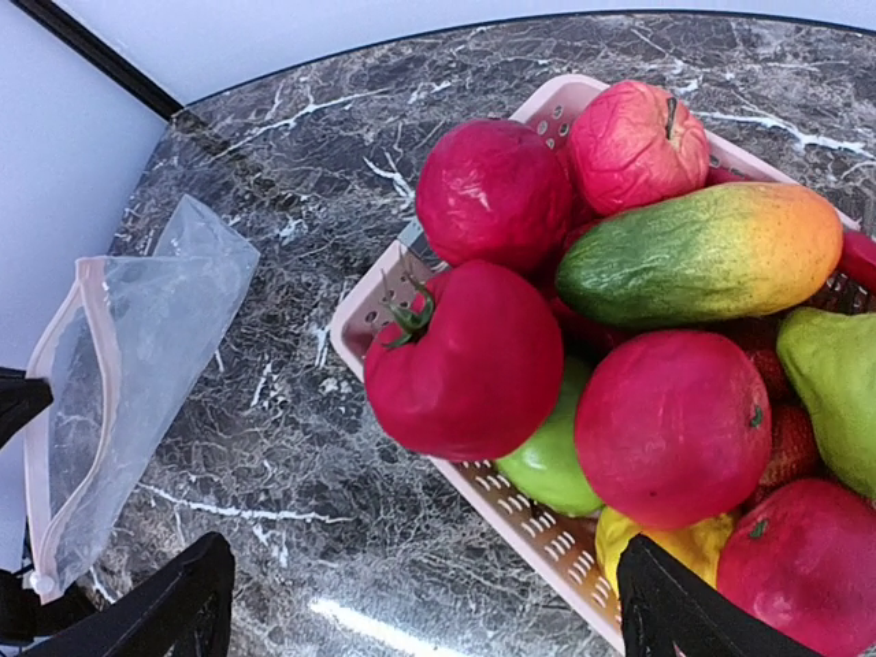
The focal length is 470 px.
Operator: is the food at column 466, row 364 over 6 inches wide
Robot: No
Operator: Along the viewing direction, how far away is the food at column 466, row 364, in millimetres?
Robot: 151 millimetres
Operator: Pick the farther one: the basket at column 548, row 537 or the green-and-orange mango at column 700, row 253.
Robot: The basket
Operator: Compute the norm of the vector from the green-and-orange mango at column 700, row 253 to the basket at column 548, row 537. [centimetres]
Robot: 13.7 centimetres
